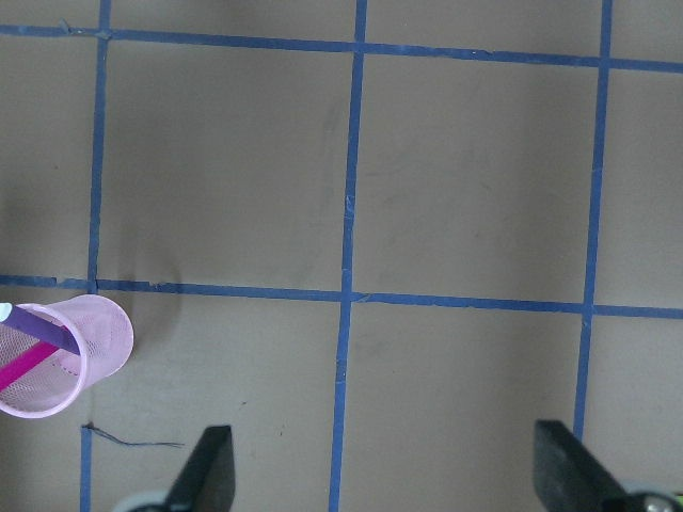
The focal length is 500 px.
How far apart are point x=117, y=278 and point x=296, y=242 in real space, point to point?
Answer: 17.6 cm
Looking at this photo, what's the depth of point x=90, y=265?
Answer: 48.0 cm
Determine the distance from point x=175, y=203 to point x=106, y=270.
Answer: 9.4 cm
